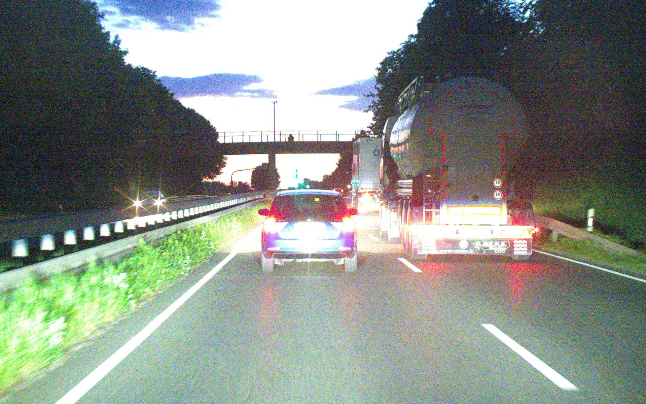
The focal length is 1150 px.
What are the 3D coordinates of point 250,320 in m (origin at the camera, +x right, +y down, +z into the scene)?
(-0.80, 1.38, 13.11)

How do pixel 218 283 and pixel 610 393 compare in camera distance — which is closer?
pixel 610 393

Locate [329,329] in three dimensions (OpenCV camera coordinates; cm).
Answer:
(10, 139, 1224)

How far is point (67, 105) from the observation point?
212ft

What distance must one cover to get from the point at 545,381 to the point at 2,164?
59139mm

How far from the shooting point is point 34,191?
6969 cm

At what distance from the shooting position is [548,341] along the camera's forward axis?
11388 mm

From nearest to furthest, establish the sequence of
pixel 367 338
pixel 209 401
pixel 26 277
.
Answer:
pixel 209 401 < pixel 26 277 < pixel 367 338

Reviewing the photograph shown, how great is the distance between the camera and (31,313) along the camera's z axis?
30.8 feet

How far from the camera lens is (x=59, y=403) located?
809 centimetres

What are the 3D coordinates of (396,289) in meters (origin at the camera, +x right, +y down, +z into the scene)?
(1.13, 1.34, 17.06)

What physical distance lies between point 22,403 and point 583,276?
13.4 metres

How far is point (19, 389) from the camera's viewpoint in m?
8.45

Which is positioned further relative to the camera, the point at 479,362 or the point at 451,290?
the point at 451,290

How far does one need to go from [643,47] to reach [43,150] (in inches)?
1990

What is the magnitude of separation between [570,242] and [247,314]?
55.1ft

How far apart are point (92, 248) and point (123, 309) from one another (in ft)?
11.6

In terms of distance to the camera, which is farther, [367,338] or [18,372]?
[367,338]

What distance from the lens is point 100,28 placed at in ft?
193

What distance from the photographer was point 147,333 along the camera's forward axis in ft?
38.5

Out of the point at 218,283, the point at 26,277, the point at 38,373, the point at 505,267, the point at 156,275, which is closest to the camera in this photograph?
the point at 38,373

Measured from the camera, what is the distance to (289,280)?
60.7 ft

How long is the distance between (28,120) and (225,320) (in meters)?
46.9
